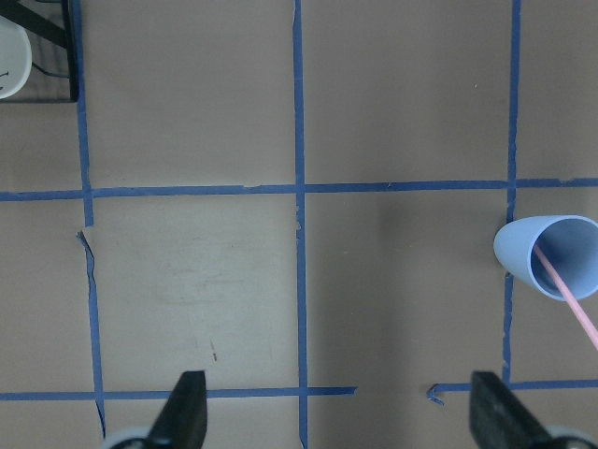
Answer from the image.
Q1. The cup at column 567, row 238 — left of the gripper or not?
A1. No.

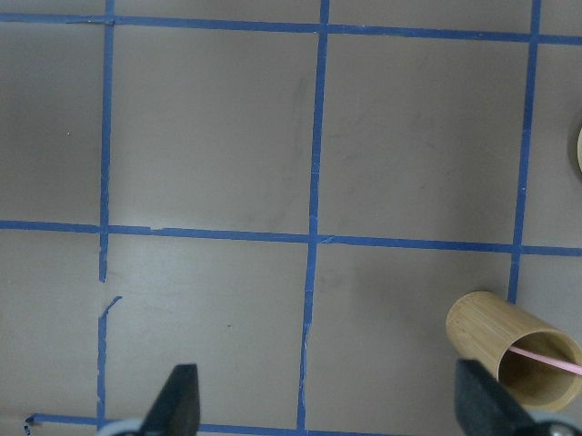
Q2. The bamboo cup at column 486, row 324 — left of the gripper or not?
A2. No.

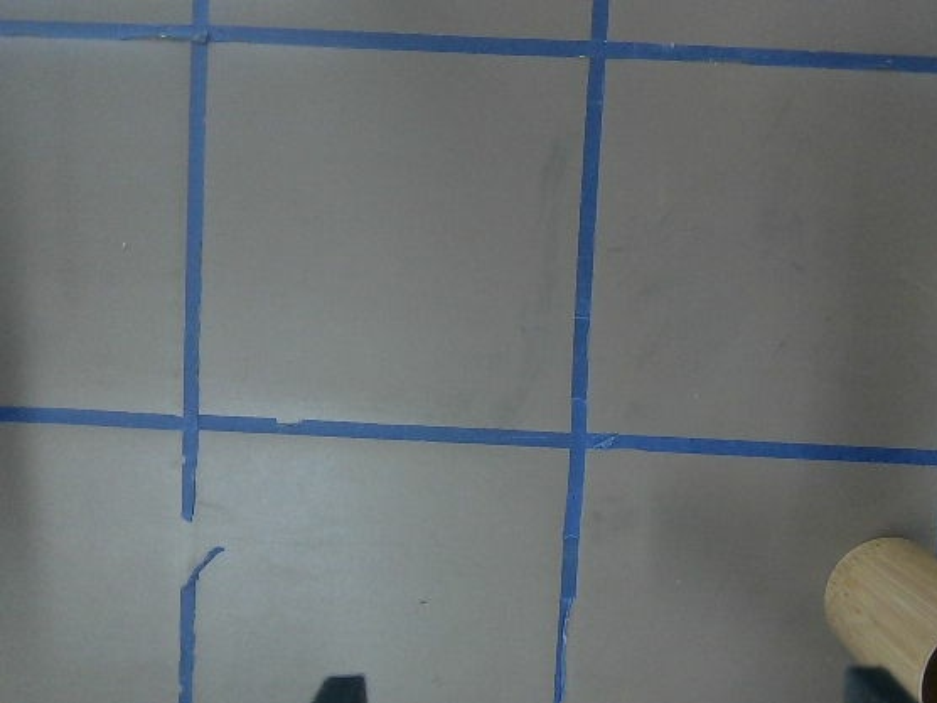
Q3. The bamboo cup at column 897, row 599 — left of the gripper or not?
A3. No.

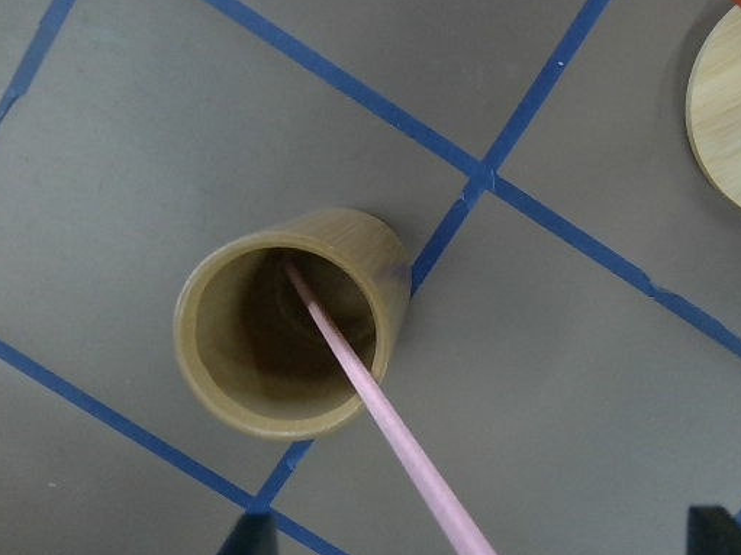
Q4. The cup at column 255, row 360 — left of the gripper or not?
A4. Yes.

